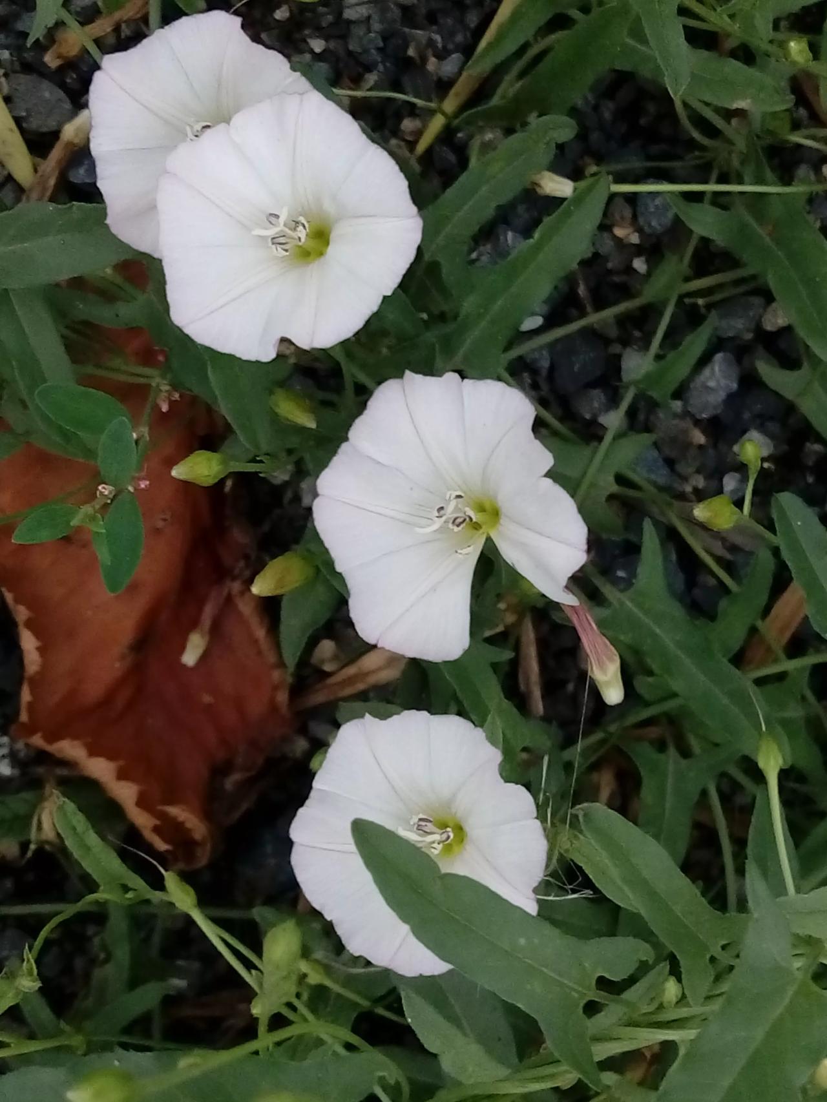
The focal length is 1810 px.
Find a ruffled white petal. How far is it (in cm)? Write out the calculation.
Pixel: (389, 800)
Edge pixels: (310, 902), (499, 758)
Span in pixels = √((499 - 310)² + (902 - 758)²) = 238 px
Real span ≈ 2.3 cm
Depth = focal length · real span / span in pixels = 1810 · 2.3 / 238 = 17.5 cm
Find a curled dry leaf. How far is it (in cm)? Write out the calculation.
Pixel: (355, 678)
Edge pixels: (294, 705), (406, 658)
Span in pixels = √((406 - 294)² + (705 - 658)²) = 121 px
Real span ≈ 1.4 cm
Depth = focal length · real span / span in pixels = 1810 · 1.4 / 121 = 20.9 cm
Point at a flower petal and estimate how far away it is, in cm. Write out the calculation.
Pixel: (168, 106)
Edge pixels: (101, 190), (240, 20)
Span in pixels = √((240 - 101)² + (190 - 20)²) = 220 px
Real span ≈ 2.1 cm
Depth = focal length · real span / span in pixels = 1810 · 2.1 / 220 = 17.3 cm
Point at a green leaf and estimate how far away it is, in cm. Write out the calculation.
Pixel: (499, 942)
Edge pixels: (353, 836), (600, 1079)
Span in pixels = √((600 - 353)² + (1079 - 836)²) = 346 px
Real span ≈ 2.9 cm
Depth = focal length · real span / span in pixels = 1810 · 2.9 / 346 = 15.2 cm
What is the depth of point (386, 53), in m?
0.21
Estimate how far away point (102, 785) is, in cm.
20.9
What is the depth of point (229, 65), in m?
0.17
